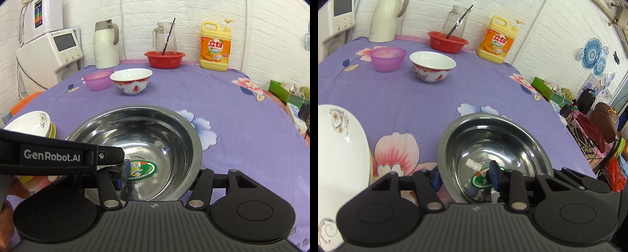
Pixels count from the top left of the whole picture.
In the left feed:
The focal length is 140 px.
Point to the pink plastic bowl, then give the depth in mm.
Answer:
[97, 79], 375 mm

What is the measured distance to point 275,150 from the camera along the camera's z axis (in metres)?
0.191

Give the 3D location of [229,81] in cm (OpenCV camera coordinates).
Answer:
(26.7, -15.9, 45.0)

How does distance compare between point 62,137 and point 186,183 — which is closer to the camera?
point 186,183

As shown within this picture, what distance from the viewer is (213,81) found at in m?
0.460

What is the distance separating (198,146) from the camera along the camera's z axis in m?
0.120

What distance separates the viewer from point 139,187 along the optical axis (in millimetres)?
130

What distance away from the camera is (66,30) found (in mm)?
581

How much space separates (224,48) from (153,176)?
63.7 cm

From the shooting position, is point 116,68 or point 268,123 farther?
point 116,68

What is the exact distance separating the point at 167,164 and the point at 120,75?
0.328 metres

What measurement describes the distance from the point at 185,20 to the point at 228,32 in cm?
22.8

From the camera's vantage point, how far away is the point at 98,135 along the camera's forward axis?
0.527 feet

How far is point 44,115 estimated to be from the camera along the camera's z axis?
0.757 ft

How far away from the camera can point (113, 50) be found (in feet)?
2.070

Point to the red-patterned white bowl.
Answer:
(132, 80)

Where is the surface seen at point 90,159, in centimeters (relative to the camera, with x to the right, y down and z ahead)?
(-3.7, 1.9, 7.4)

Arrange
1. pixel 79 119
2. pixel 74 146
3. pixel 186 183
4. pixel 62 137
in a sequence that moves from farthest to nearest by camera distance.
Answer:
pixel 79 119, pixel 62 137, pixel 186 183, pixel 74 146

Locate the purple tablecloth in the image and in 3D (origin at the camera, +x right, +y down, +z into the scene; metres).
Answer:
(222,93), at (0.196, -0.096, 0.378)

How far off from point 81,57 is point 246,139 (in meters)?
0.904
